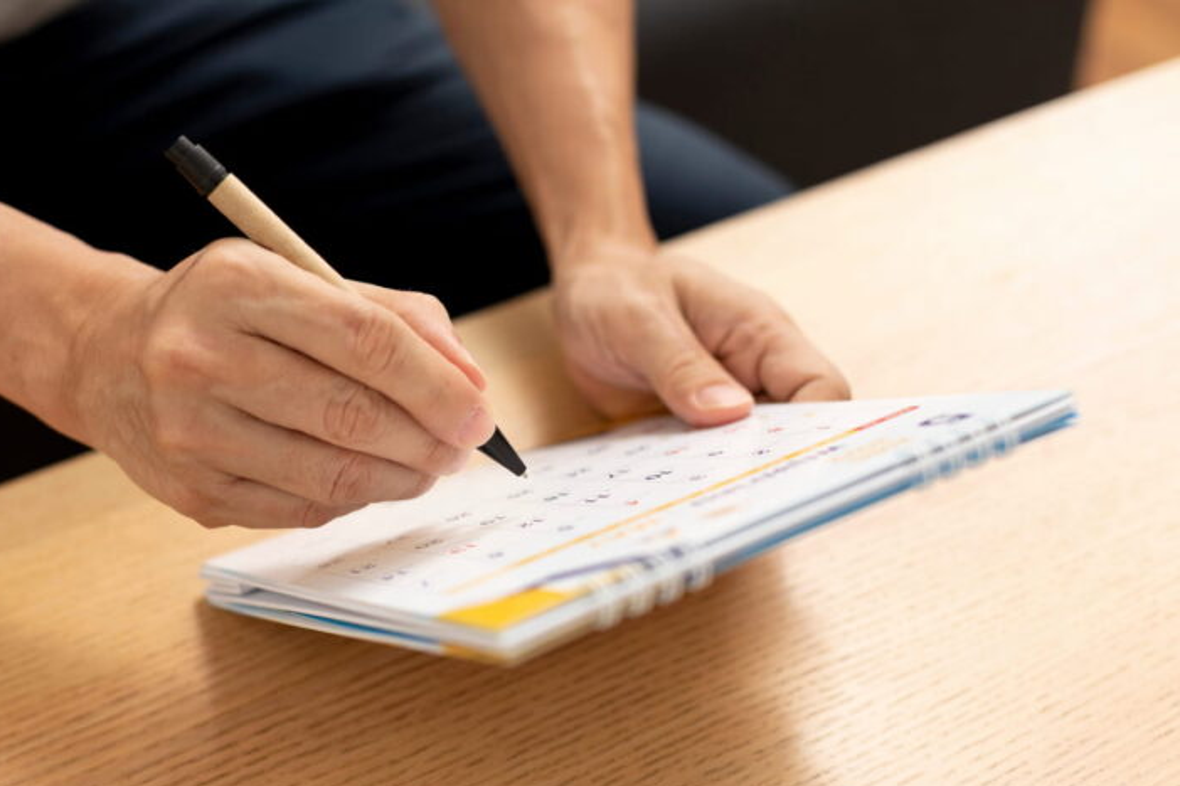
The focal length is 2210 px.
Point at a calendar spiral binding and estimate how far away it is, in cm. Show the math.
Location: (692, 576)
Endpoints: (595, 606), (1015, 428)
Size in pixels = sqrt((1015 - 595)^2 + (606 - 428)^2) = 456 px
Real size ≈ 11.5 cm
Distance = focal length * real size / size in pixels = 2210 * 11.5 / 456 = 55.7 cm
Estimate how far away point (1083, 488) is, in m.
0.737
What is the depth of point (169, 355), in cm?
63.5
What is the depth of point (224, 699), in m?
0.686
